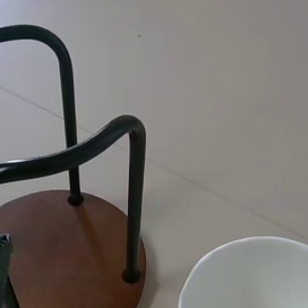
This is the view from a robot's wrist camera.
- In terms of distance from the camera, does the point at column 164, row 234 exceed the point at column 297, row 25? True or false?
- False
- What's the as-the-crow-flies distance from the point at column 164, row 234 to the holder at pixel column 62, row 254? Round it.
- It's about 6 centimeters.
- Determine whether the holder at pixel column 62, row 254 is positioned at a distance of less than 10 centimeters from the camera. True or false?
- False
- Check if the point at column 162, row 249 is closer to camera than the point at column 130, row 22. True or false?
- True
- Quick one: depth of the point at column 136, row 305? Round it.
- Maybe 23 centimeters.
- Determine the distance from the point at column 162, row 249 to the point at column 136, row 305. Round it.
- approx 4 centimeters
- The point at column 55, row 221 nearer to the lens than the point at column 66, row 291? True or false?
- False
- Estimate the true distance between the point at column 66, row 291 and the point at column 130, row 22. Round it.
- Around 31 centimeters, point to point.
